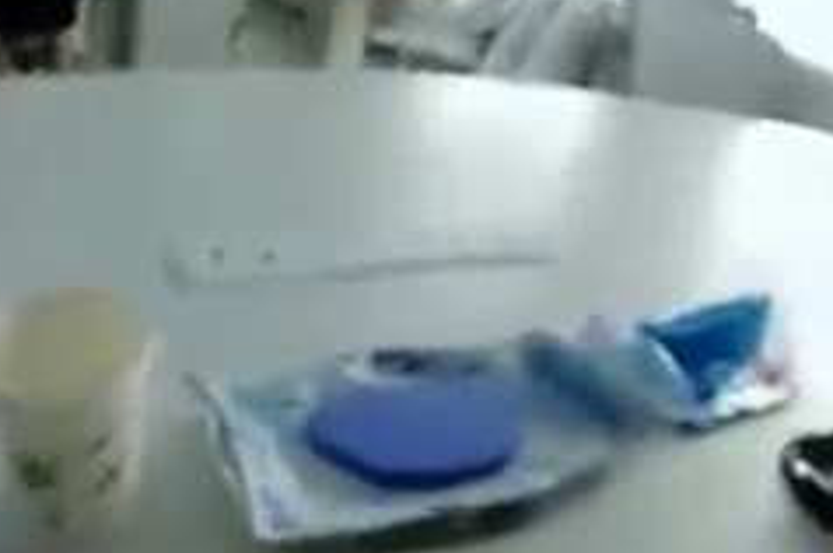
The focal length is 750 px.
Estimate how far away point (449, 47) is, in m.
2.463
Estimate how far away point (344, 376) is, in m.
0.379
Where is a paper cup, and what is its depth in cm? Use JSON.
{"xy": [54, 362], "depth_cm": 26.2}
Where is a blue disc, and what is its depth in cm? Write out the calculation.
Location: (411, 435)
Edges: (310, 444), (519, 427)
Apparent size = √((519 − 310)² + (444 − 427)²) = 210 px
Real size ≈ 10.1 cm
Distance from the camera = focal length × real size / apparent size = 750 × 10.1 / 210 = 36.1 cm
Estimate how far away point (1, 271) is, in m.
0.414
